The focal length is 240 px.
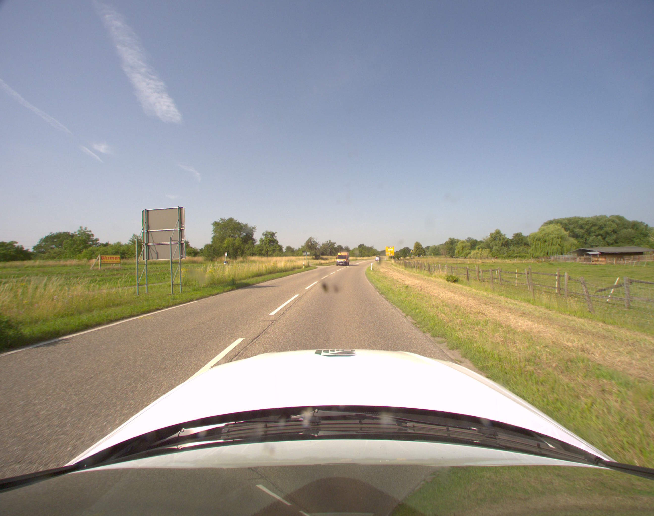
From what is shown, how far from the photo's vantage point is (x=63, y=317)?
18.4 feet

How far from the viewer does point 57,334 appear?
495cm

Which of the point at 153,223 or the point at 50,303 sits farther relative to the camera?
the point at 153,223

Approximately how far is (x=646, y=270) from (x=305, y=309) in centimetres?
6061

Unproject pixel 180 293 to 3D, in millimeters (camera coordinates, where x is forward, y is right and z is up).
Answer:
(10580, -6554, -1581)

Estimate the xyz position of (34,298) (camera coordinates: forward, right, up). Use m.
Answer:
(7.96, -9.65, -1.36)

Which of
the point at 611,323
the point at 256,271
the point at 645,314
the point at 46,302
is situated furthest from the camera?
the point at 256,271

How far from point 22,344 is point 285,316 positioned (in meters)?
4.83

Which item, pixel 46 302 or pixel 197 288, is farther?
pixel 197 288

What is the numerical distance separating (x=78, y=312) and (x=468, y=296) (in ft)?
48.0

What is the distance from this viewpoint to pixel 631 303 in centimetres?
1188

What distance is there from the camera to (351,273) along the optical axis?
25.5 m

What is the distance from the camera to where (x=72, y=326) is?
5304 mm

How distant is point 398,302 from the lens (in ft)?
26.5

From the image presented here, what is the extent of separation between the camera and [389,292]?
1030 centimetres

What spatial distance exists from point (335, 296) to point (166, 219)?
8775mm

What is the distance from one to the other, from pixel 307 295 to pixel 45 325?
23.4 feet

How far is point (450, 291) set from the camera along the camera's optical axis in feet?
42.0

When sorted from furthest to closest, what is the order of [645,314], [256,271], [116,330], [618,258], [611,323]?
[618,258] → [256,271] → [645,314] → [611,323] → [116,330]

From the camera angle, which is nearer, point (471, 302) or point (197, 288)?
point (471, 302)

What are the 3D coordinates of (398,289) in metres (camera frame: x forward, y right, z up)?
(10.53, 2.87, -1.42)

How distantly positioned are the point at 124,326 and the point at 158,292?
5.78 m

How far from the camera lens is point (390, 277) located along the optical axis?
1902 cm
